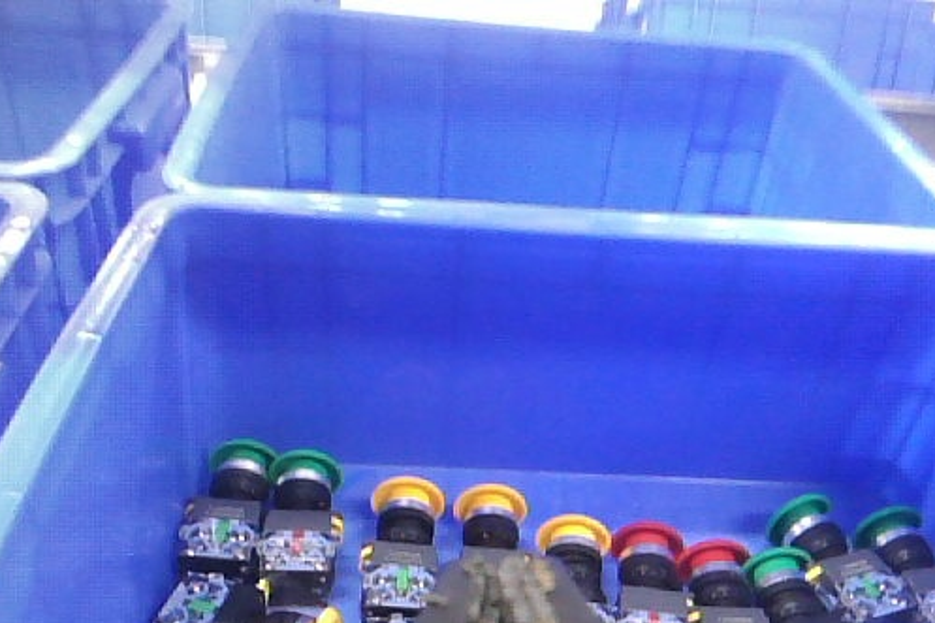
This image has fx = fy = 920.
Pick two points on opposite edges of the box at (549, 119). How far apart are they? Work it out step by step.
Actual span ≈ 41.2 cm
Opposite edges: (203, 96), (909, 143)
Span in pixels = √((909 - 203)² + (143 - 96)²) = 708 px
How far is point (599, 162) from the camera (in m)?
0.708
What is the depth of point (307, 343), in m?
0.463
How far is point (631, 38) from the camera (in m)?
0.663
